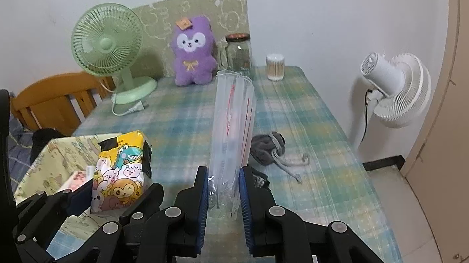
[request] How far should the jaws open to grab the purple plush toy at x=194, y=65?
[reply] 11.8 cm
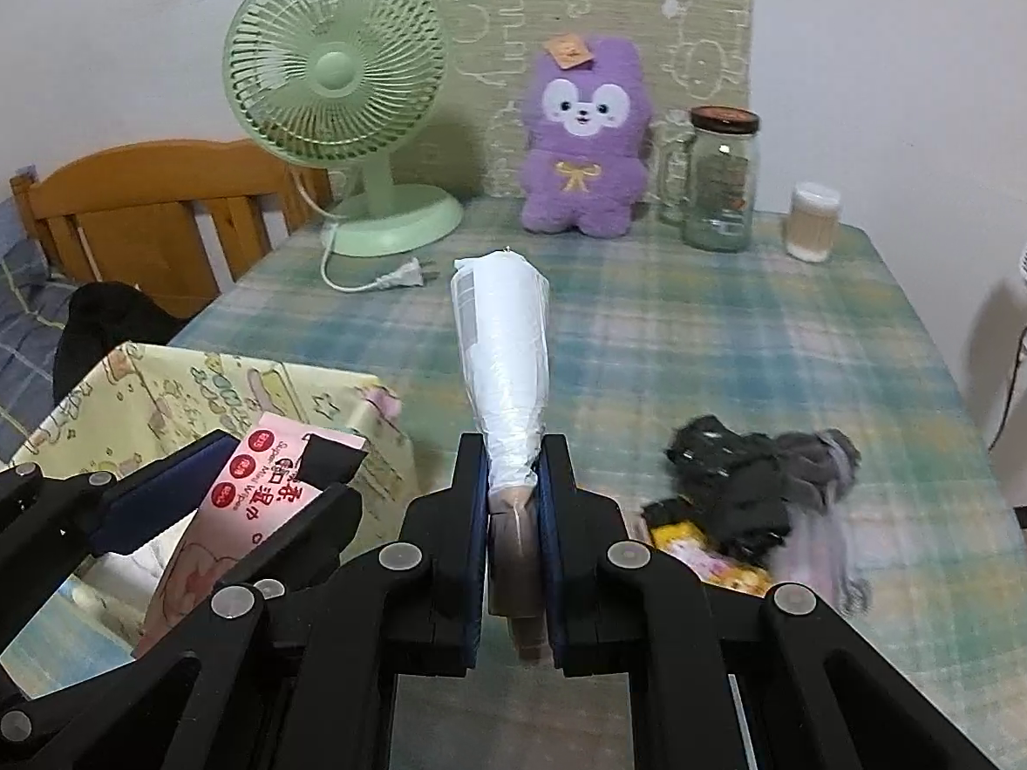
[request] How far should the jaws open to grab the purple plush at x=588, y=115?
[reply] 12.0 cm
